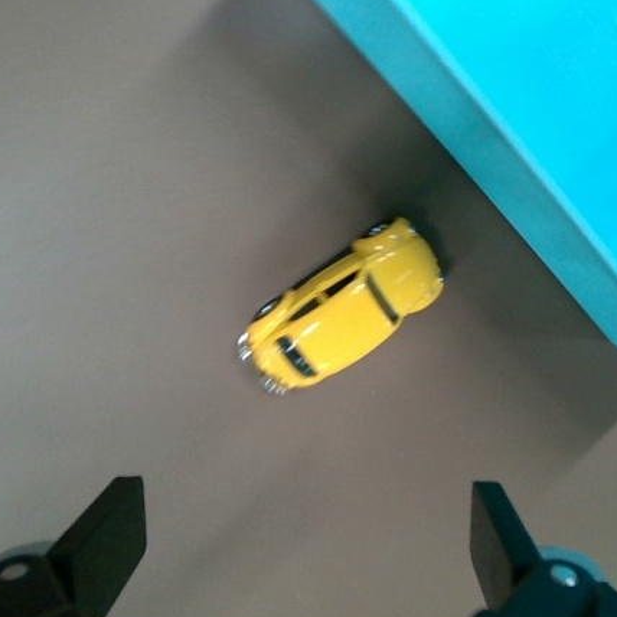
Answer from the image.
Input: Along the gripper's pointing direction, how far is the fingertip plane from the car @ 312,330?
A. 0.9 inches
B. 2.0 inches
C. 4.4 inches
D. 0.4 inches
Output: C
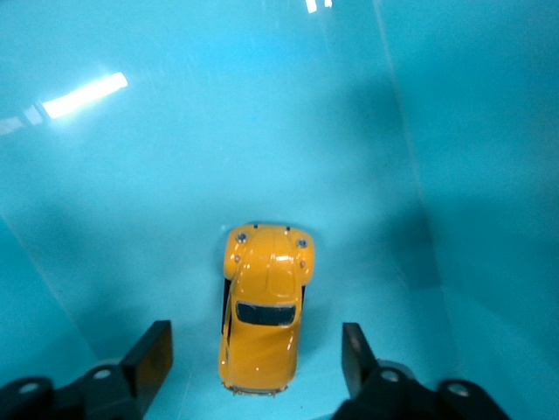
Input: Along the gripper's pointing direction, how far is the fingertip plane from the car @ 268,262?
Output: 0.4 inches
